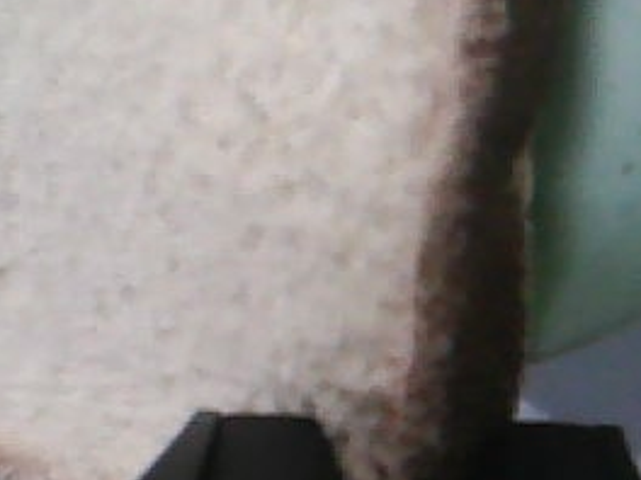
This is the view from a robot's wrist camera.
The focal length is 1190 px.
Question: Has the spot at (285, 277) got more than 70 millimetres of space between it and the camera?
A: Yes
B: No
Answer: A: Yes

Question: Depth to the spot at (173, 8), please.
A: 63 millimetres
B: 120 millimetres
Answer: B: 120 millimetres

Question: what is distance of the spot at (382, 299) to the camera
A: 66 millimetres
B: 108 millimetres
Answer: B: 108 millimetres

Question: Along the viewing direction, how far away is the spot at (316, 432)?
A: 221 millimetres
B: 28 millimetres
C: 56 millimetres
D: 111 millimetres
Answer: D: 111 millimetres

